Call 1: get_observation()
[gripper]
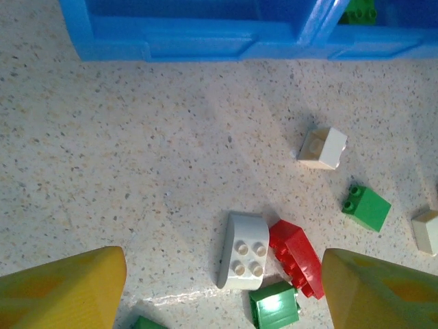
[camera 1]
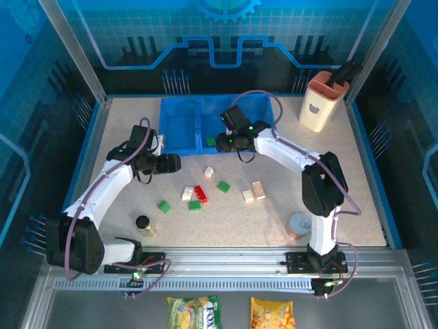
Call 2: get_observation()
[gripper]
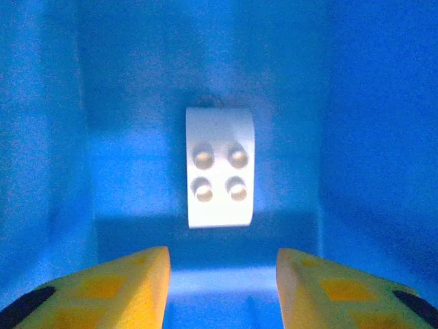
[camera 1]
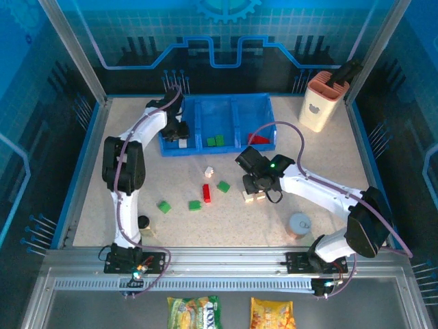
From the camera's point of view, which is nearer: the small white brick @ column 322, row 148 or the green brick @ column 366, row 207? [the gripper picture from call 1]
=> The small white brick
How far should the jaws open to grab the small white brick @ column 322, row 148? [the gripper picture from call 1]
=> ~3.5 centimetres
